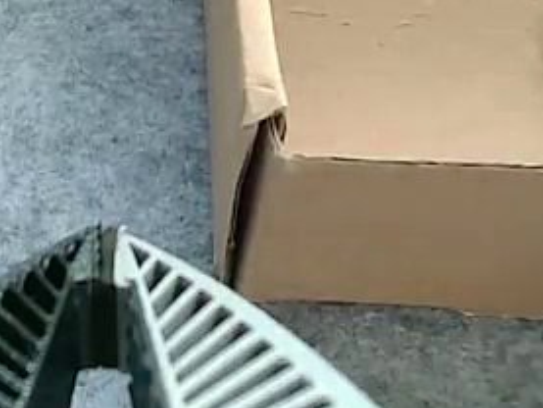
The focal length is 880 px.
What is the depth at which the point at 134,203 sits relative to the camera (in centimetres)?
20.6

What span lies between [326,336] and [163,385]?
9.9cm

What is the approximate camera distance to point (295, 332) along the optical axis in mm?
195

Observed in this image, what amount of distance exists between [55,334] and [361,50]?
14.9cm

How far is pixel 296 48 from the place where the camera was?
0.236 m

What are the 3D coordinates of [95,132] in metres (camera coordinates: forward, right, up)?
(0.215, -0.043, 0.017)

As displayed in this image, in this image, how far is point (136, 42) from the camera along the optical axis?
0.232 m

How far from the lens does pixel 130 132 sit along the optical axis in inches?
8.50

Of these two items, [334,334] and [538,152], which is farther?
[538,152]

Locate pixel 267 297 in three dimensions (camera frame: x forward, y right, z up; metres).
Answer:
(0.192, -0.001, -0.020)

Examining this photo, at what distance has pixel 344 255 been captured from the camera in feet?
0.578

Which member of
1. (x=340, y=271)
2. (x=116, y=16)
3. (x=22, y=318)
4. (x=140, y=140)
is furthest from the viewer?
(x=116, y=16)

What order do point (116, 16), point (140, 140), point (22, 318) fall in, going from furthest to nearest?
point (116, 16) > point (140, 140) > point (22, 318)

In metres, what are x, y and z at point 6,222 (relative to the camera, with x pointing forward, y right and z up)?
(0.199, -0.061, -0.005)

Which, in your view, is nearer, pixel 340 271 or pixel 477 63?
pixel 340 271

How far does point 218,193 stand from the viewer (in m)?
0.192

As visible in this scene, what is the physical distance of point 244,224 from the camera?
168mm

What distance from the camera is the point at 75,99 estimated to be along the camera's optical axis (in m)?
0.219

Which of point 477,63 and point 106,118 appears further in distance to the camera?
point 477,63

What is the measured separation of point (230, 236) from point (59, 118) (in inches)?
2.61

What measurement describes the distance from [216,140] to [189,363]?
0.322ft

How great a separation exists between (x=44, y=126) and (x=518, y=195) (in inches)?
4.47

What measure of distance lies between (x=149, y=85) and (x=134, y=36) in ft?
0.057
